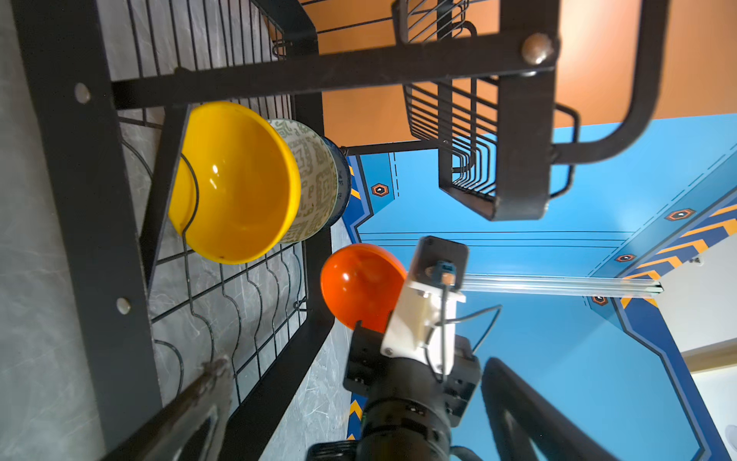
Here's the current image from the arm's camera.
Along the tool axis, the glossy plain yellow round bowl at <238, 183> sits beyond the tool tip by 0.14 metres.
The side of the gripper that the pale green geometric-patterned bowl at <315, 176> is on is the left.
The glossy plain yellow round bowl at <238, 183> is positioned to the gripper's left.
